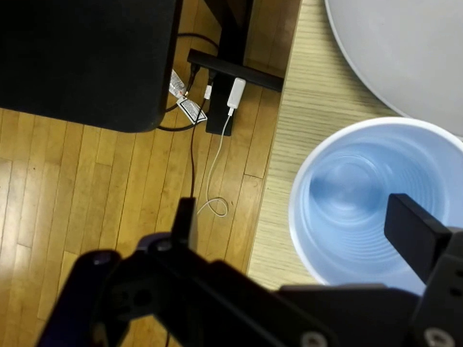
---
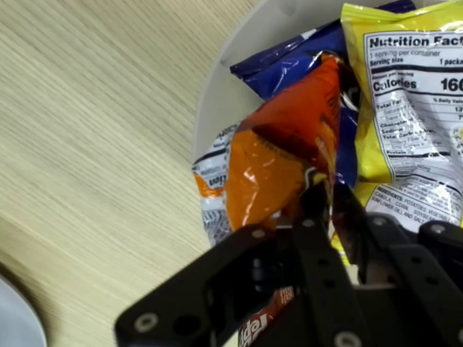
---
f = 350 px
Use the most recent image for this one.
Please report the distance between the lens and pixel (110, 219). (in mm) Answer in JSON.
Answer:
{"answer_mm": 305}
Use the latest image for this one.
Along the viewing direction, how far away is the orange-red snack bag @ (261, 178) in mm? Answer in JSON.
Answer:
{"answer_mm": 130}
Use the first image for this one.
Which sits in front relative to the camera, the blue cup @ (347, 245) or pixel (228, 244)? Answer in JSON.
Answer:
{"answer": "blue cup @ (347, 245)"}
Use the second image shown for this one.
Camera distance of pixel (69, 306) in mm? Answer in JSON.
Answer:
{"answer_mm": 358}
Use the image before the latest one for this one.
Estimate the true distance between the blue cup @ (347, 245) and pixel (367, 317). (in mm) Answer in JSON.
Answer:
{"answer_mm": 144}
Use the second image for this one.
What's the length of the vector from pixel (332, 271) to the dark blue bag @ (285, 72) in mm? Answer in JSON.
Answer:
{"answer_mm": 117}
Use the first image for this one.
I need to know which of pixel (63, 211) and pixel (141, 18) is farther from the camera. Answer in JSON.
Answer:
{"answer": "pixel (63, 211)"}
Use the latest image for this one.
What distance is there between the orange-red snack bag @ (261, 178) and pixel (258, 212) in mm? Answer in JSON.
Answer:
{"answer_mm": 13}
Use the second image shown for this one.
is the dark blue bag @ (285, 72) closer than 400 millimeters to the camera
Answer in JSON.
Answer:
{"answer": true}
